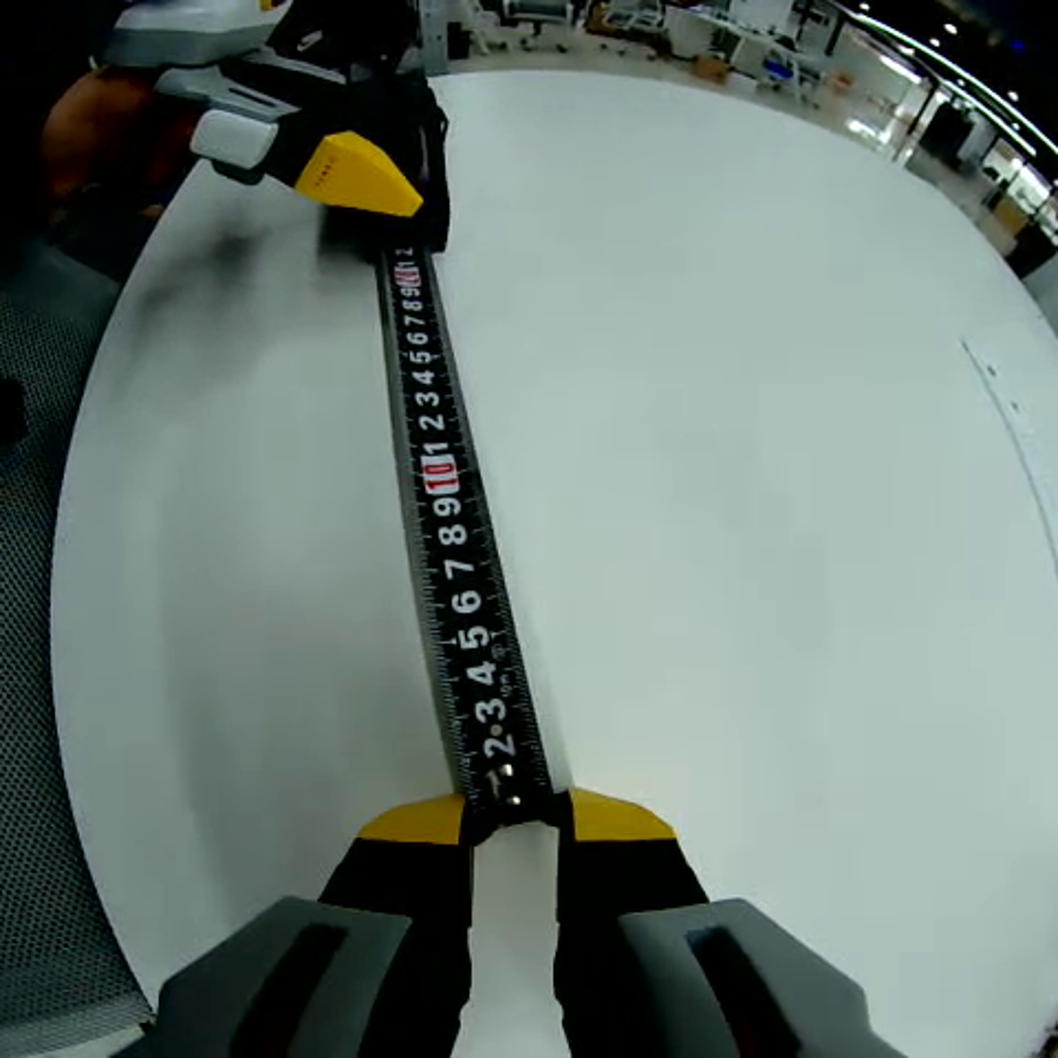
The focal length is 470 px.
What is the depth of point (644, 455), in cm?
15.6
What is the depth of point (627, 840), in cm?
7.9
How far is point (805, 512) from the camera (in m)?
0.15
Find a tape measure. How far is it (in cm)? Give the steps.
Position in the image: (470, 629)
Endpoints: (411, 546), (493, 527)
Apparent size = √((493 - 411)² + (546 - 527)²) = 84 px
Physical size ≈ 2.3 cm
Distance from the camera = focal length · physical size / apparent size = 470 · 2.3 / 84 = 12.9 cm
